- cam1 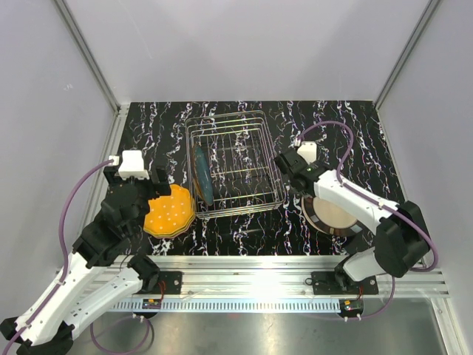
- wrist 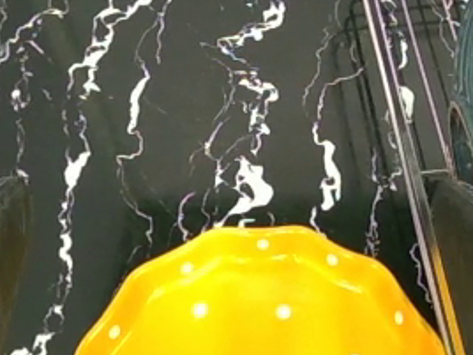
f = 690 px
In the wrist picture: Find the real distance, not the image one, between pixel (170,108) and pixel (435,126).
19.0 cm
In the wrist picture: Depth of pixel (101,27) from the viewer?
54.2 cm
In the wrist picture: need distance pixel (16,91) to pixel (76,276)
15.9 cm
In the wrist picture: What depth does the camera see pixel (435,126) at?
48.2 cm
